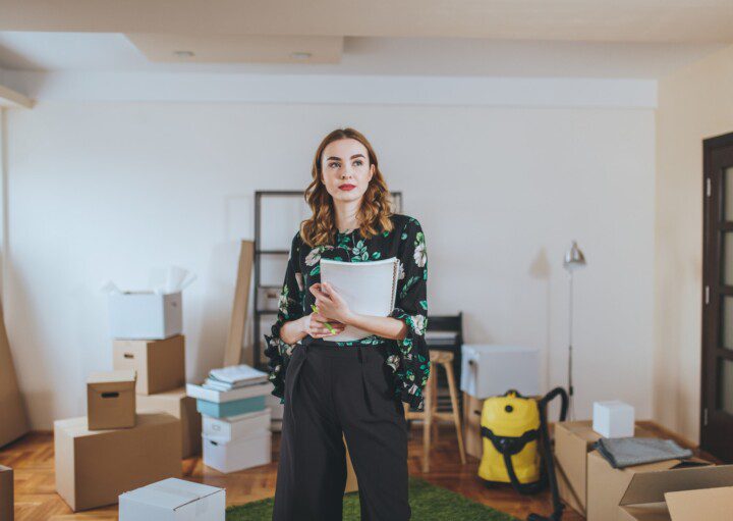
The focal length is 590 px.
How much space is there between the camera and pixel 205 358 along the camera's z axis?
4145 mm

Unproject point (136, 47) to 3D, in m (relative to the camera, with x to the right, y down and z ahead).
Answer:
(-1.32, -1.23, 3.39)

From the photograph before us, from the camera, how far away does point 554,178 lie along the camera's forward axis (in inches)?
167

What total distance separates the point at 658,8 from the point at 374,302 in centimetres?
201

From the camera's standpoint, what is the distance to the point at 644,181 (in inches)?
169

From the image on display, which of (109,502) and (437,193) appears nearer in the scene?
(109,502)

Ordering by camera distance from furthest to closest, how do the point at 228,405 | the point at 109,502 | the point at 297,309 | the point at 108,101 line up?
the point at 108,101 → the point at 228,405 → the point at 109,502 → the point at 297,309

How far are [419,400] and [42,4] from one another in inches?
89.1

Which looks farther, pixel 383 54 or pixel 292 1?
pixel 383 54

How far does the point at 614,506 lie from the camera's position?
2.47m

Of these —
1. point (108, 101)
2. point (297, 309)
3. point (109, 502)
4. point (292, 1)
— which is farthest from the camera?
point (108, 101)

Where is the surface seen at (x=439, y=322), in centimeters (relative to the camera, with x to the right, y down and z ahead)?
(51, 44, 414)

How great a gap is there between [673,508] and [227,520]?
6.18 ft

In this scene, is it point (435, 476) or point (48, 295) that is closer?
point (435, 476)

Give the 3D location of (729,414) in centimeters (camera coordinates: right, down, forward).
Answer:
(216, 91, 350)

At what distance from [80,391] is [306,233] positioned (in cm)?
329

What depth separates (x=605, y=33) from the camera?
280cm

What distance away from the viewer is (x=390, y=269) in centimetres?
142

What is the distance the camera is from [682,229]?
13.0 ft

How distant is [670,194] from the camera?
4.10 metres

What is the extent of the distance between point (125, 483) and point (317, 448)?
1905 millimetres

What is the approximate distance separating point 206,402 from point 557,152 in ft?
9.63

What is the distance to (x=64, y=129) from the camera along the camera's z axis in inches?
160
